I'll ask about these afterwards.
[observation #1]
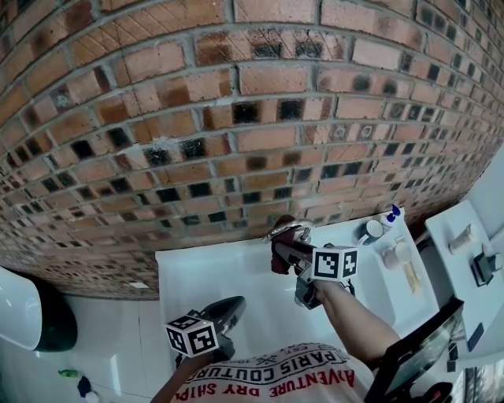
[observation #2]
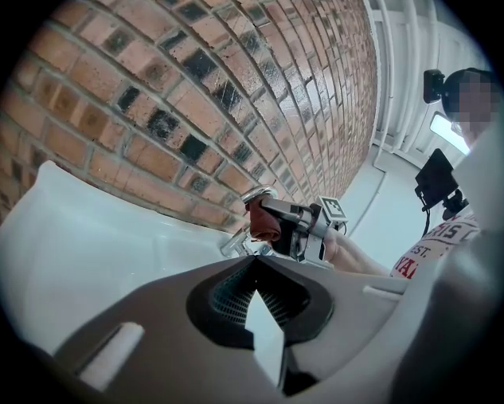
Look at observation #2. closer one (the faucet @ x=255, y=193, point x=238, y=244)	faucet @ x=255, y=193
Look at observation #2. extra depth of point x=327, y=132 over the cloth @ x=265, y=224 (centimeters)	20.2
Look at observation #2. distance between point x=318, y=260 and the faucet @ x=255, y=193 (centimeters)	17.7
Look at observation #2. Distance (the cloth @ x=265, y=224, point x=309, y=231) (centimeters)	8.8
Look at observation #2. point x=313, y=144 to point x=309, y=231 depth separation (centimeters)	20.3
